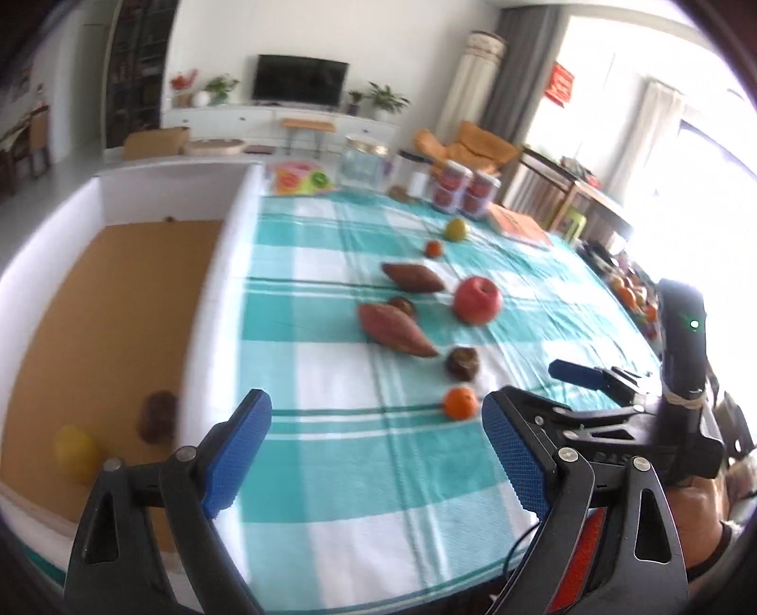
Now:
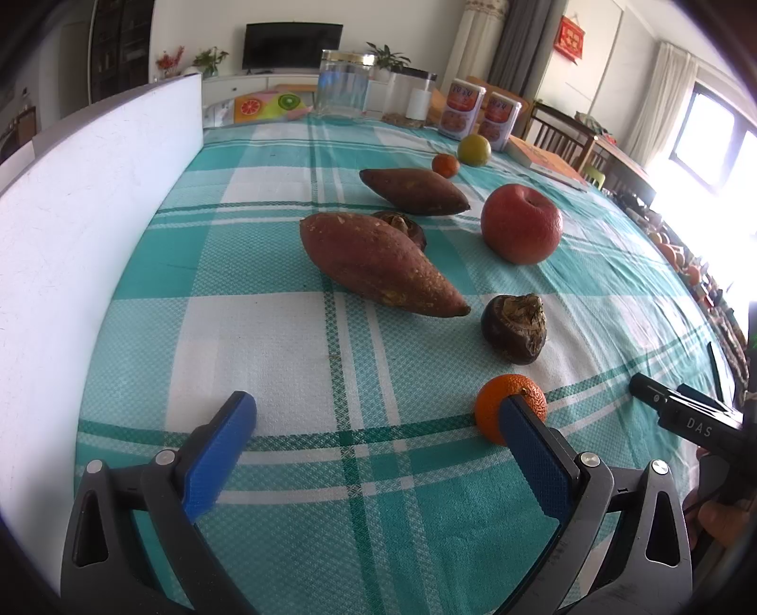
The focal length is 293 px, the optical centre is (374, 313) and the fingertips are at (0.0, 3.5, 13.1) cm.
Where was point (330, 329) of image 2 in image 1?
[372, 361]
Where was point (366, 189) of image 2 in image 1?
[384, 276]
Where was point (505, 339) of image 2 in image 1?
[458, 369]
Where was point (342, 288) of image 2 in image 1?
[376, 341]
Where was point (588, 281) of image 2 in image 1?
[526, 332]
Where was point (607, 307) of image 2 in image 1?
[536, 350]
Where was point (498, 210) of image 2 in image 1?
[462, 294]
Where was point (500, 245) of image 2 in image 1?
[462, 314]
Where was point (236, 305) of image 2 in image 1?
[324, 348]
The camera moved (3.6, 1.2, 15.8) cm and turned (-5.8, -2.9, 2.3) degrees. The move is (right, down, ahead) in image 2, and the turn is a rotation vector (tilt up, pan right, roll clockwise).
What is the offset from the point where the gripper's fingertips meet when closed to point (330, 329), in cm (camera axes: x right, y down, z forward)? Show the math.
Same point in image 1: (372, 361)
Lens distortion: small
Corrected for the turn = (372, 361) rotated by (5.8, 2.9, -2.3) degrees = (388, 331)
Disparity in x = 388 - 330 = 58 px
Pixels from centre = 388 - 374 = 14 px
Depth = (focal length * move right - pixels from centre * move ahead) / disparity = (293 * 3.6 - 14 * 15.8) / 58 = (1054.8 - 221.2) / 58 = 833.6 / 58 = 14.4 cm
Right of the camera = (x - centre x) * depth / focal length = (330 - 374) * 14.4 / 293 = -2.2 cm
Down from the camera = (y - centre y) * depth / focal length = (329 - 313) * 14.4 / 293 = 0.8 cm
Offset = (right, down, depth) - fingertips = (-2.2, 0.8, 14.4) - (0.0, 3.5, 13.1) = (-2.2, -2.7, 1.3) cm
If I closed now, would that point be between the fingertips? no
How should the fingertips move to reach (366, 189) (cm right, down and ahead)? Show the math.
Same point in image 1: (384, 276)
Lens distortion: too large to triangulate
Depth by eye: about 24.7 cm
Right of the camera: about -0.7 cm
Down from the camera: about -11.1 cm
Offset = (right, down, depth) - fingertips = (-0.7, -11.1, 24.7) - (0.0, 3.5, 13.1) = (-0.7, -14.6, 11.6) cm
If I closed now, would that point be between the fingertips? no
